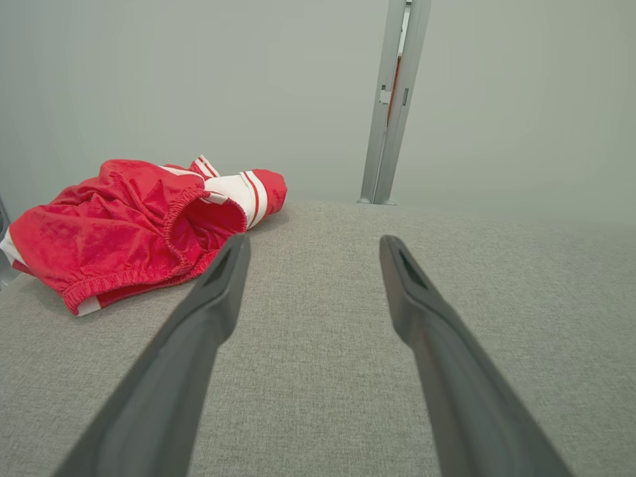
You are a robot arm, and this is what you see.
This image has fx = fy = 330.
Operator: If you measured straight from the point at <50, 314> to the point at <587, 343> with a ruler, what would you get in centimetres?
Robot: 45.3
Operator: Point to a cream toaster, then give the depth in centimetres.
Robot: not in this picture
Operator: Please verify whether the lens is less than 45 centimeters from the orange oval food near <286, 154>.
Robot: not found
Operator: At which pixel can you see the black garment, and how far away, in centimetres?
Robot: can't see any black garment
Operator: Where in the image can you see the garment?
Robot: <132, 229>
